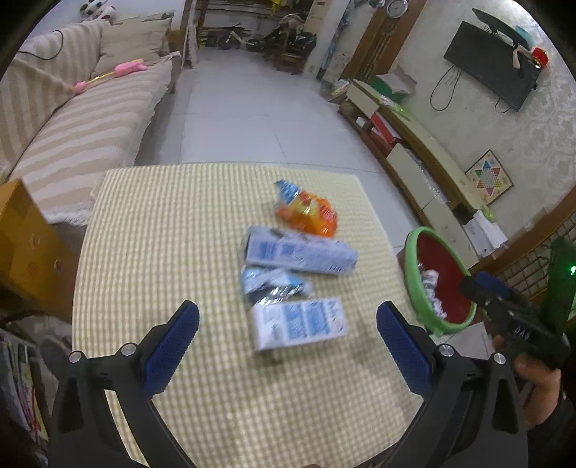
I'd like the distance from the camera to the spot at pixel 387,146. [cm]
143.3

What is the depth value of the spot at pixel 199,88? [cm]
152.2

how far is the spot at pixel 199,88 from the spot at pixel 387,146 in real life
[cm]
168.2

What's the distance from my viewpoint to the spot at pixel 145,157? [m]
0.929

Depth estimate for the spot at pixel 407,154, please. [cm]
123.8

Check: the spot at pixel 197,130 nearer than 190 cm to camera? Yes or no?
yes

